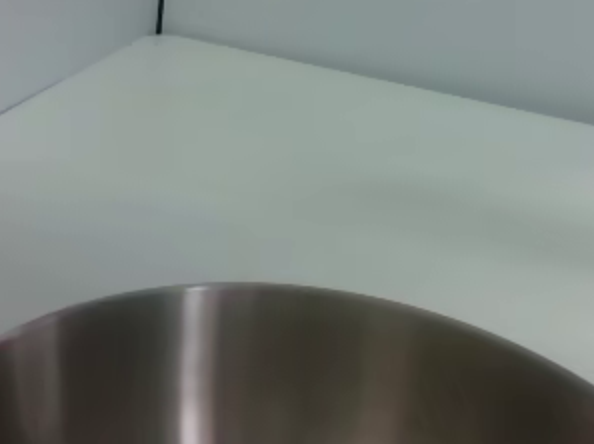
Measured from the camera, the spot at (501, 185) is 744 millimetres away.
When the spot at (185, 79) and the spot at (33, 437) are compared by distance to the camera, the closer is the spot at (33, 437).
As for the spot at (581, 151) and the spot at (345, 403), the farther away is the spot at (581, 151).
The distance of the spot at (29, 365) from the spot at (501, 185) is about 440 millimetres.
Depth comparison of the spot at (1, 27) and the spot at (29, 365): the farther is the spot at (1, 27).
